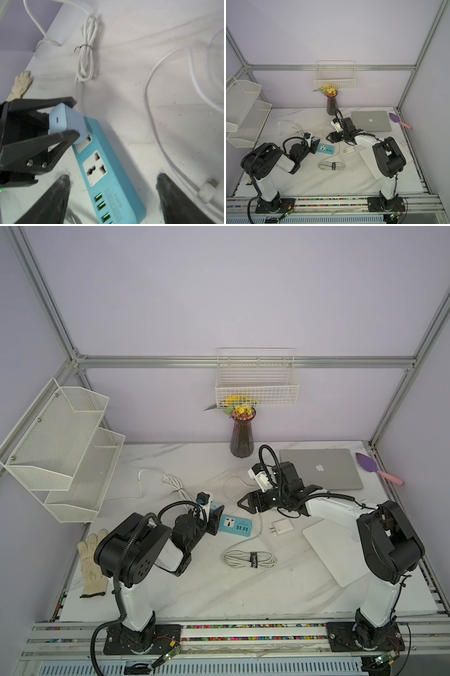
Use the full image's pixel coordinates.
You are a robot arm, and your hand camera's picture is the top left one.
What is the lateral distance, with direction, from the gripper tips to the plug adapter seen at (66,124), in cm? Use a full sentence.
Answer: To be in line with the plug adapter seen at (66,124), the fingertips should slide 5.8 centimetres to the left.
How far past the fingertips, in the pointing direction, is the plug adapter seen at (66,124), in cm? Use a full sentence.
Answer: The gripper's remaining advance to be level with the plug adapter seen at (66,124) is 7.1 centimetres.
